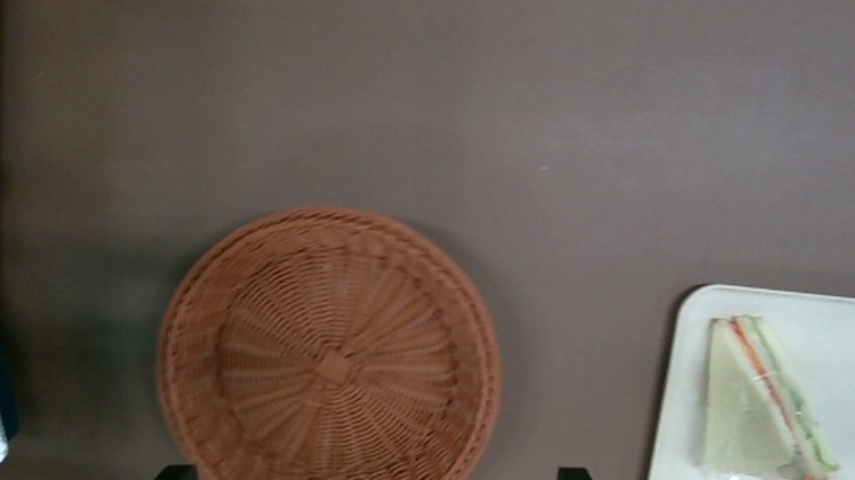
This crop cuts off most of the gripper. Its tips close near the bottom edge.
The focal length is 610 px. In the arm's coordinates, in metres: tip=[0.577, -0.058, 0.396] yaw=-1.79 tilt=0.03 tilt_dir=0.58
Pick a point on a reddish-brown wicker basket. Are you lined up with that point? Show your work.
Reddish-brown wicker basket: at (331, 369)
Going straight down, the gripper lands at: (420, 280)
Offset right in the picture ≈ -0.082 m
Offset up in the picture ≈ -0.082 m
Picture right, in the arm's axes = (cos(yaw), sin(yaw)) = (cos(-1.79), sin(-1.79)) = (-0.217, -0.976)
Picture up, in the arm's axes = (-sin(yaw), cos(yaw)) = (0.976, -0.217)
Move = offset right * picture right + offset up * picture up = -0.082 * (-0.217, -0.976) + (-0.082) * (0.976, -0.217) = (-0.062, 0.098) m
New position = tip + move = (0.577, -0.058) + (-0.062, 0.098) = (0.515, 0.040) m
Distance to move = sqrt((-0.062)^2 + 0.098^2) = 0.116 m
Lined up (within 0.02 m)? 0.116 >= 0.02, so no
